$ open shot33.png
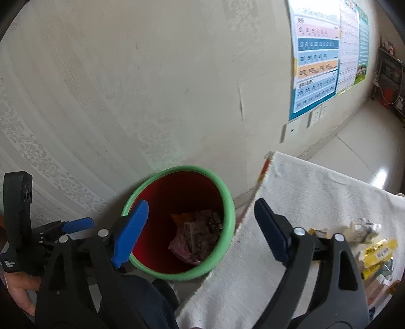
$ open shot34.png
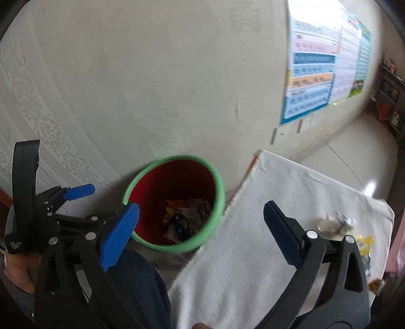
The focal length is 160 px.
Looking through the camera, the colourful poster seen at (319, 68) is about 39 centimeters away.
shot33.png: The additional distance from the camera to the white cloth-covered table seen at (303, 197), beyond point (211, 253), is 5 centimeters.
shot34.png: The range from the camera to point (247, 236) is 27 centimeters.
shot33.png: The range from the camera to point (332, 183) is 24 centimeters.
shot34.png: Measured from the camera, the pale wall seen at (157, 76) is 27 centimeters away.
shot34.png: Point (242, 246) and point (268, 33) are 49 centimeters apart.
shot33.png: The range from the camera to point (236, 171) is 52 centimeters.
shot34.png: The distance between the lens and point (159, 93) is 30 centimeters.
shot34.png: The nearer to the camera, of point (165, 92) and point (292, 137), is point (165, 92).
